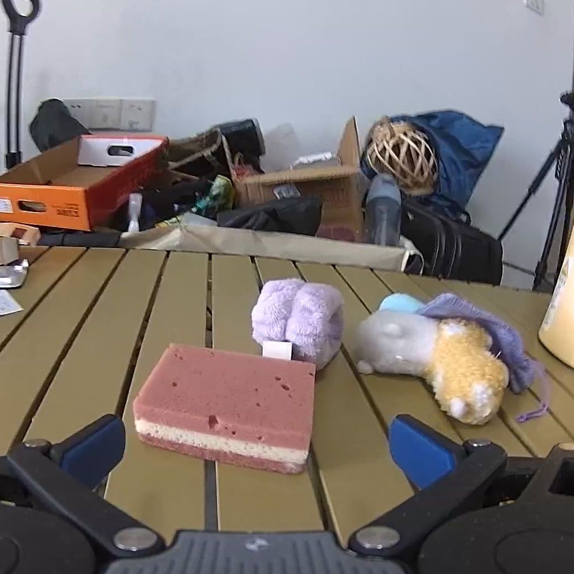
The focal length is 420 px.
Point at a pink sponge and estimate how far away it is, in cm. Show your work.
Location: (240, 409)
Endpoints: (138, 394), (312, 419)
Apparent span = sqrt((312 - 138)**2 + (419 - 394)**2) = 176 px
Real span ~ 9.9 cm
Distance from the camera = focal length * real span / apparent span = 420 * 9.9 / 176 = 23.6 cm
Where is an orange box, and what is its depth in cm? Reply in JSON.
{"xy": [55, 191], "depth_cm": 55.7}
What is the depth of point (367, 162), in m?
1.03
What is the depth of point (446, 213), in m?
0.94
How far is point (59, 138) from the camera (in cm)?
85.6
